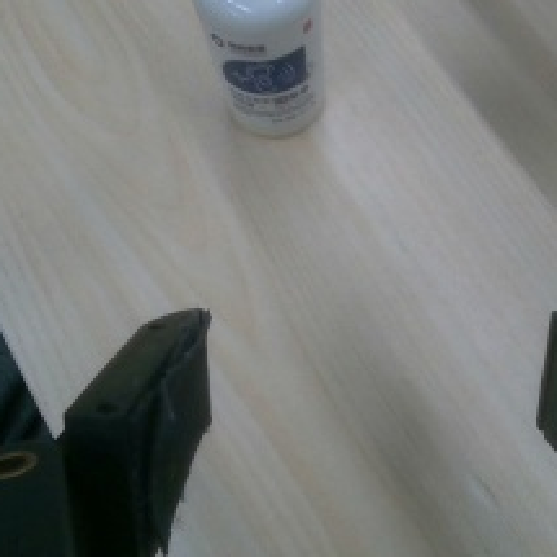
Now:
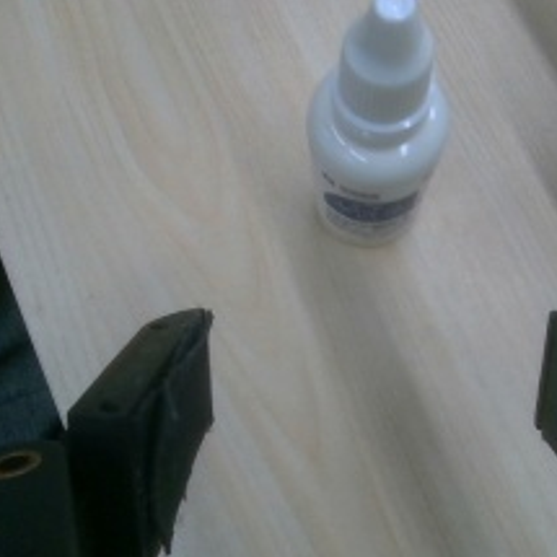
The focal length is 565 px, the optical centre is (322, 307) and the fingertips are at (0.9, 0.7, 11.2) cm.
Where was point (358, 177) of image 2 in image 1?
[242, 27]
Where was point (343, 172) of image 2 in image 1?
[228, 26]
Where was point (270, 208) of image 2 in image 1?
[187, 116]
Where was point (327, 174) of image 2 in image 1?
[216, 35]
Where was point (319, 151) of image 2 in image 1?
[207, 14]
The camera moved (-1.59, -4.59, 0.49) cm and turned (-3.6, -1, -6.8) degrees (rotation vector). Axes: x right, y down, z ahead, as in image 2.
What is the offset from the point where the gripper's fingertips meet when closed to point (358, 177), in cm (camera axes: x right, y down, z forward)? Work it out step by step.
Same point in image 1: (242, 27)
Lens distortion: small
Corrected for the turn = (242, 27) rotated by (3.6, 1, 6.8) degrees = (286, -25)
Shift in y = -25 - 177 = -202 px
Pixels from centre = -25 - 307 = -332 px
Depth = (focal length * move down - pixels from centre * move ahead) / shift = (565 * (-4.59) - (-332) * 0.49) / (-202) = (-2593.35 - (-162.68)) / (-202) = -2430.67 / (-202) = 12.0 cm
Right of the camera = (x - centre x) * depth / focal length = (358 - 322) * 12.0 / 565 = 0.8 cm
Down from the camera = (y - centre y) * depth / focal length = (177 - 307) * 12.0 / 565 = -2.8 cm
From the fingertips = (right, down, depth) - fingertips = (0.8, -2.8, 12.0) - (0.9, 0.7, 11.2) = (-0.1, -3.5, 0.8) cm
Between the fingers? no
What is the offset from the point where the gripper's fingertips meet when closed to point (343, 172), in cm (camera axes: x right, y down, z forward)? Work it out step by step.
Same point in image 1: (228, 26)
Lens distortion: small
Corrected for the turn = (228, 26) rotated by (3.6, 1, 6.8) degrees = (272, -28)
Shift in y = -28 - 172 = -200 px
Pixels from centre = -28 - 307 = -335 px
Depth = (focal length * move down - pixels from centre * move ahead) / shift = (565 * (-4.59) - (-335) * 0.49) / (-200) = (-2593.35 - (-164.15)) / (-200) = -2429.2 / (-200) = 12.1 cm
Right of the camera = (x - centre x) * depth / focal length = (343 - 322) * 12.1 / 565 = 0.4 cm
Down from the camera = (y - centre y) * depth / focal length = (172 - 307) * 12.1 / 565 = -2.9 cm
From the fingertips = (right, down, depth) - fingertips = (0.4, -2.9, 12.1) - (0.9, 0.7, 11.2) = (-0.5, -3.6, 0.9) cm
Between the fingers? no
